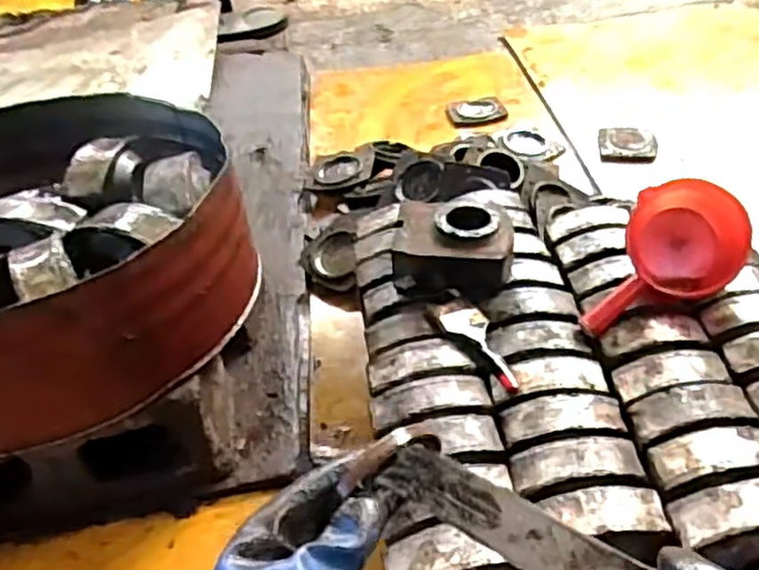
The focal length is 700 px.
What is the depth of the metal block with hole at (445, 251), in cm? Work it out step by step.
Edge pixels: (391, 250), (513, 250)
True size ≈ 18.7 cm
Size in the image = 513 − 391 = 122 px
Depth = focal length × true size ÷ size in the image = 700 × 18.7 ÷ 122 = 107.3 cm
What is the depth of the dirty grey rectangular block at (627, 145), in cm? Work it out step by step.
Edge pixels: (598, 145), (658, 145)
True size ≈ 14.2 cm
Size in the image = 658 − 598 = 60 px
Depth = focal length × true size ÷ size in the image = 700 × 14.2 ÷ 60 = 165.7 cm
